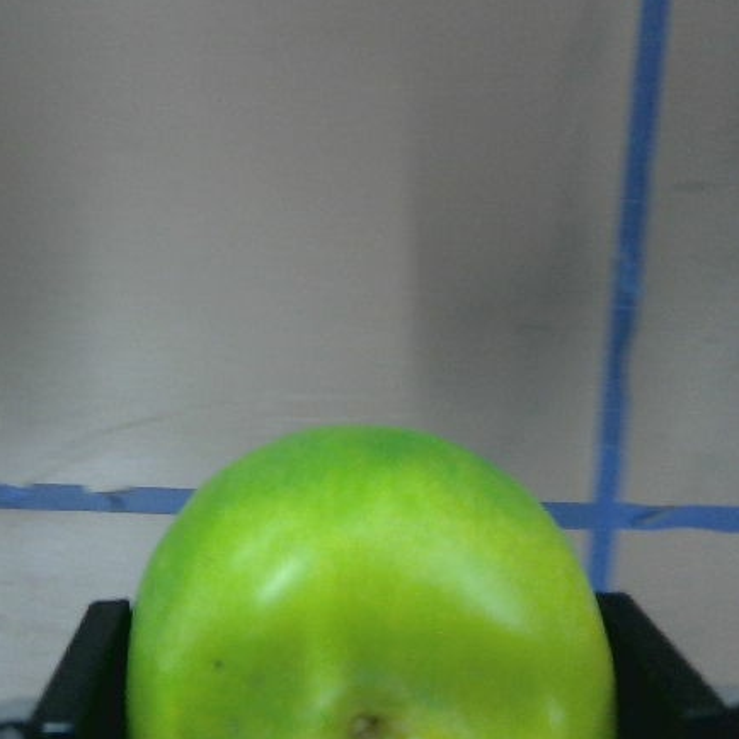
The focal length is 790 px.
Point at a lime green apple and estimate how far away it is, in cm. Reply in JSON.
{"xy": [358, 584], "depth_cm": 12.7}
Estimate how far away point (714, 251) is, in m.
0.28
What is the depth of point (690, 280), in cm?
28.3
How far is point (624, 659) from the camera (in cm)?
13.0
